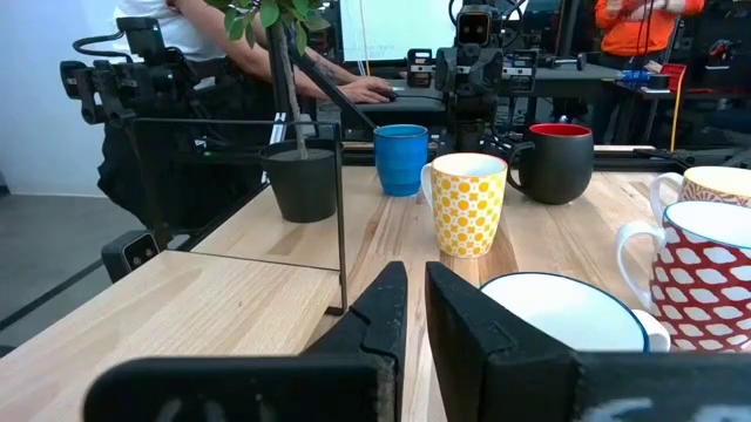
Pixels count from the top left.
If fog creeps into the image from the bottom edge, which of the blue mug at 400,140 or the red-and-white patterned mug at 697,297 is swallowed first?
the red-and-white patterned mug
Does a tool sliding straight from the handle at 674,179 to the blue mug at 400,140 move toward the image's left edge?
yes
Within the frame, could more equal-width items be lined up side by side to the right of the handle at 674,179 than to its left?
no
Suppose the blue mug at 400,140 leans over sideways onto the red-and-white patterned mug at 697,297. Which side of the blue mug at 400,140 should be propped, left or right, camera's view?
right
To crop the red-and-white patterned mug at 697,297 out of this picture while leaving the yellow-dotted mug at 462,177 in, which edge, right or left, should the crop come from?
right
